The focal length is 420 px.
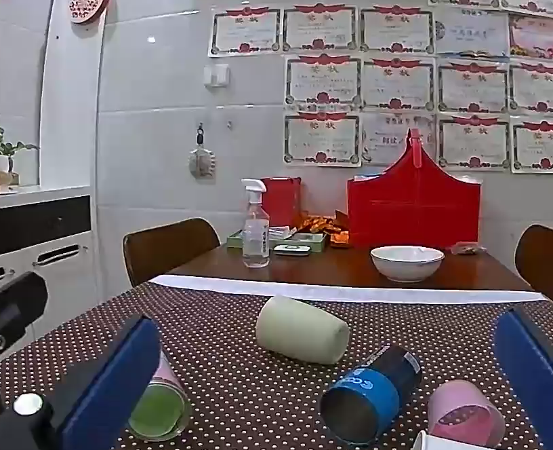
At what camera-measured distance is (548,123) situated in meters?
1.250

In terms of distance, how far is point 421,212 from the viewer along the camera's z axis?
121.2cm

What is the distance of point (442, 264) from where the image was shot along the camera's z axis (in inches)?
40.47

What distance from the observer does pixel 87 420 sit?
0.261 ft

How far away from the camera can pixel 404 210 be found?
1224 mm

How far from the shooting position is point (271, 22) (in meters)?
1.435

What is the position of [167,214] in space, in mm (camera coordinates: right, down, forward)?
(-438, -39, 1637)

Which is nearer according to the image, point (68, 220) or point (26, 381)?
point (26, 381)

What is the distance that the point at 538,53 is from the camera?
3.996 ft

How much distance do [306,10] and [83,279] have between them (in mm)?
1399

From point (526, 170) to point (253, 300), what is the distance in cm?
110.9

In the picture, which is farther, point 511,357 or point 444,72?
point 444,72

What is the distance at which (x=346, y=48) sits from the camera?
138.8 cm

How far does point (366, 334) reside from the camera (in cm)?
62.1

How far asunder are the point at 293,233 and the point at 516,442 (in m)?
1.044

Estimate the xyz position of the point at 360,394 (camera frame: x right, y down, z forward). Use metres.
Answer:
(0.072, 0.154, 0.352)

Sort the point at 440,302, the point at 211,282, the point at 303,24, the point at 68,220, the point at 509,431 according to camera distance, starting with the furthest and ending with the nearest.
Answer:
the point at 68,220, the point at 303,24, the point at 211,282, the point at 440,302, the point at 509,431

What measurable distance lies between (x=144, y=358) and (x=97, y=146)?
1.772m

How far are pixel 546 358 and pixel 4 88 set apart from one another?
1938mm

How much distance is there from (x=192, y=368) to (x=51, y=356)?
0.205 m

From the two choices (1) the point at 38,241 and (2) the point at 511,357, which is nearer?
(2) the point at 511,357

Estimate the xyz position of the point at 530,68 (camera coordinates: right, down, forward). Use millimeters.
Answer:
(910, -559, 1236)

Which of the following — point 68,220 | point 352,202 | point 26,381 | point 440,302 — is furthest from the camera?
point 68,220
